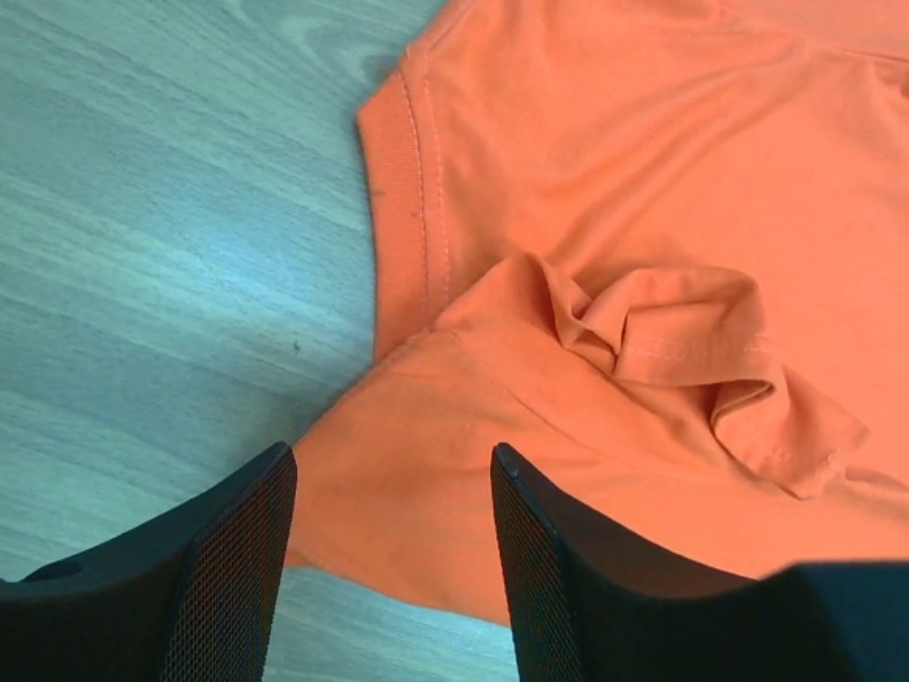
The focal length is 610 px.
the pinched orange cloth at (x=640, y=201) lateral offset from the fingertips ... Right by 0.10 metres.
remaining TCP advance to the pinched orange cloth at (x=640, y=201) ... 0.13 metres.
